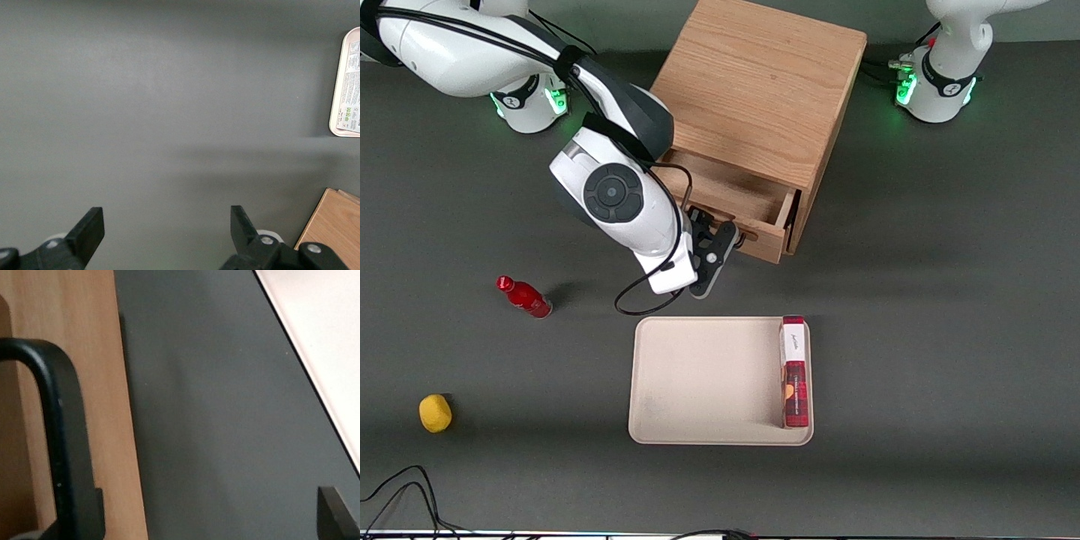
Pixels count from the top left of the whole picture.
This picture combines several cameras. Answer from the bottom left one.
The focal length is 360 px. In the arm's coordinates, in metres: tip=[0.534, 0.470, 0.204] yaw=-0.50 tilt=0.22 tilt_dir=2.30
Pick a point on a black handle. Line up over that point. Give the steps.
Black handle: at (55, 424)
Spot straight below the gripper: (266, 409)
Offset right in the image ≈ -0.034 m
Offset up in the image ≈ 0.039 m (measured parallel to the ground, though from here the point appears below the landing spot)
Image right, in the arm's axes = (cos(yaw), sin(yaw)) = (cos(-0.50), sin(-0.50)) = (0.878, -0.479)
Image up, in the arm's axes = (-sin(yaw), cos(yaw)) = (0.479, 0.878)
Move = offset right * image right + offset up * image up = -0.034 * (0.878, -0.479) + 0.039 * (0.479, 0.878) = (-0.011, 0.051) m
New position = tip + move = (0.534, 0.470) + (-0.011, 0.051) = (0.523, 0.521) m
Length of the move = sqrt((-0.011)^2 + 0.051^2) = 0.052 m
Lined up to begin with (within 0.02 m)? 0.052 >= 0.02, so no
